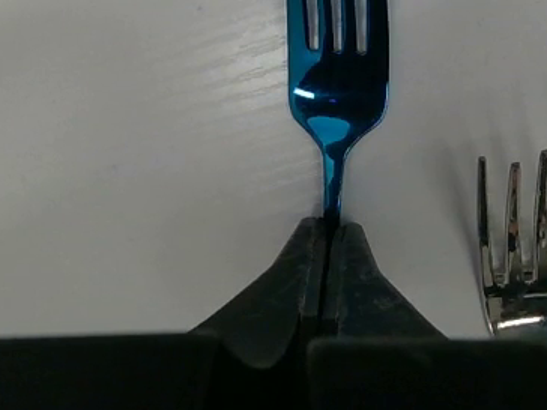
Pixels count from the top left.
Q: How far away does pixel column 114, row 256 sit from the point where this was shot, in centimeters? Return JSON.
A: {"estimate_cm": 16.6}
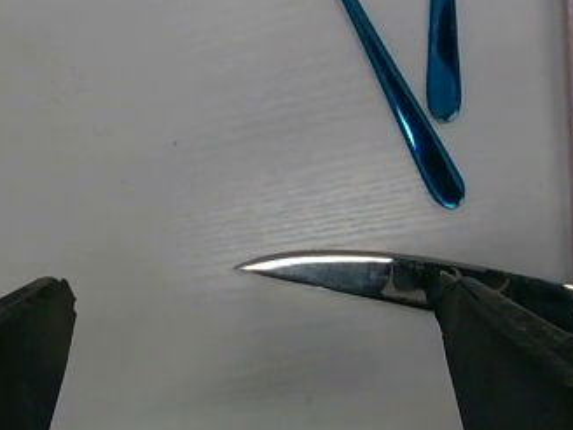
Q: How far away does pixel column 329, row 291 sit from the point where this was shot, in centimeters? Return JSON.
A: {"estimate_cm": 23.4}
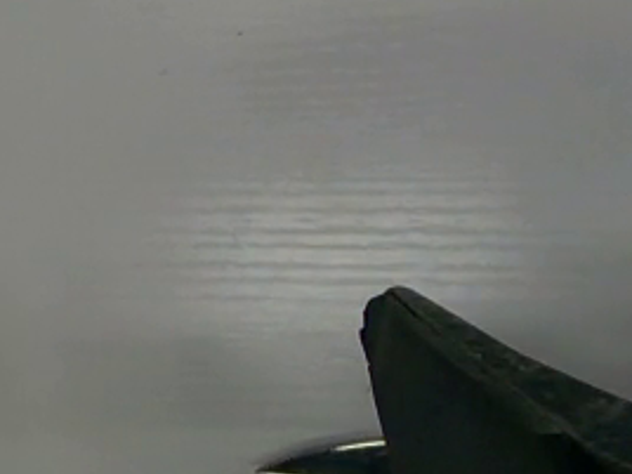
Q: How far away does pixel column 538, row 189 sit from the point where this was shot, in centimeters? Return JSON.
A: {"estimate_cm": 24.2}
